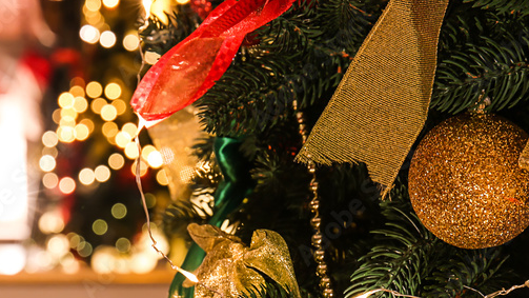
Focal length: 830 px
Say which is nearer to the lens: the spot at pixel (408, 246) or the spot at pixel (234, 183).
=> Looking at the spot at pixel (408, 246) and the spot at pixel (234, 183), the camera sits closer to the spot at pixel (408, 246).
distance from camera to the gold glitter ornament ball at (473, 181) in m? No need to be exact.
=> Along the camera's viewing axis, the gold glitter ornament ball at (473, 181) is 0.45 meters out.
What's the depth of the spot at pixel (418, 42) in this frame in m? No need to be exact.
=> In this image, the depth of the spot at pixel (418, 42) is roughly 0.44 meters.
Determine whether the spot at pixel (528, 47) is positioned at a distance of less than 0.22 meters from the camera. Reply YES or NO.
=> NO
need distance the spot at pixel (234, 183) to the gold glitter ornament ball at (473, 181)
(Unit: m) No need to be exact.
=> The Euclidean distance from the spot at pixel (234, 183) to the gold glitter ornament ball at (473, 181) measures 0.21 meters.
